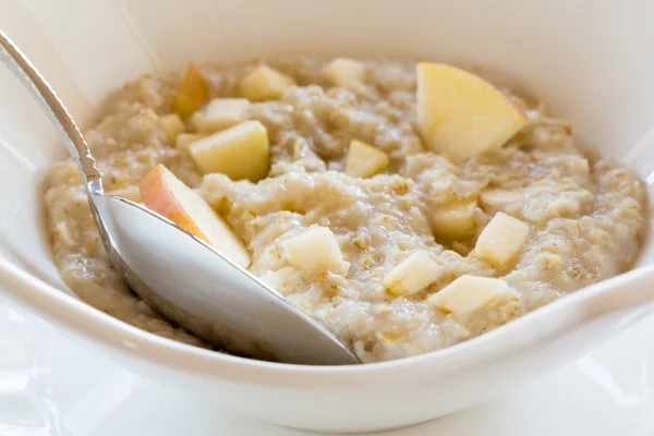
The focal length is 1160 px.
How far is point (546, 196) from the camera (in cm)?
25.3
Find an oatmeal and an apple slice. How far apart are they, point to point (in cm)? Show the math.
Oatmeal: pixel (359, 202), depth ≈ 24.9 cm
Apple slice: pixel (191, 213), depth ≈ 24.4 cm
Difference across the image ≈ 3.6 cm
Depth difference = 24.9 − 24.4 = 0.5 cm
Total distance = √(difference across the image² + depth difference²) = √(3.6² + 0.5²) = 3.6 cm
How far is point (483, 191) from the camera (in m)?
0.26
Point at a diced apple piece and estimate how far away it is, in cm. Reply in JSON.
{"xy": [463, 112], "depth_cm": 27.7}
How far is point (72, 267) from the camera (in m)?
0.24
